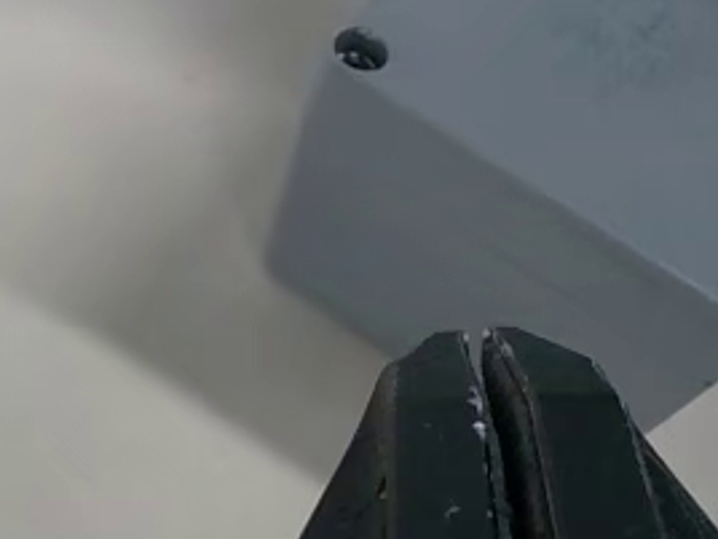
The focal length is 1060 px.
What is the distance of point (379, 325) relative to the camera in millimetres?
176

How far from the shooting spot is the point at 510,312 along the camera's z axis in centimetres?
15.7

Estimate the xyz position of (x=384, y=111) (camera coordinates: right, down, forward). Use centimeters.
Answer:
(0.3, -2.1, 14.0)

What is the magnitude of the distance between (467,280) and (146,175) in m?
0.064

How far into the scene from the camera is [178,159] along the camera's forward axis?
7.47 inches

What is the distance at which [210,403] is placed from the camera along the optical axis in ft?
0.550

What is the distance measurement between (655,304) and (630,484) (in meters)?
0.076

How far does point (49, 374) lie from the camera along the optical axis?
0.163 m

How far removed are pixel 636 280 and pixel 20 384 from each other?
0.303 ft

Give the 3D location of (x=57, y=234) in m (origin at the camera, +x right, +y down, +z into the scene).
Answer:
(-0.050, -0.006, 0.176)

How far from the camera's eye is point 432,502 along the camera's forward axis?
0.220ft

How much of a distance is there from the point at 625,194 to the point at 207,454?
0.243ft

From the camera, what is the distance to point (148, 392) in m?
0.166

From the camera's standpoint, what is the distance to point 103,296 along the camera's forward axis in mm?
172

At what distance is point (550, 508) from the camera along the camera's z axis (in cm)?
6.6

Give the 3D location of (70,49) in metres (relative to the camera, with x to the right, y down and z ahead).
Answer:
(-0.053, -0.041, 0.196)

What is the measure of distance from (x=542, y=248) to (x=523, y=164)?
0.041ft
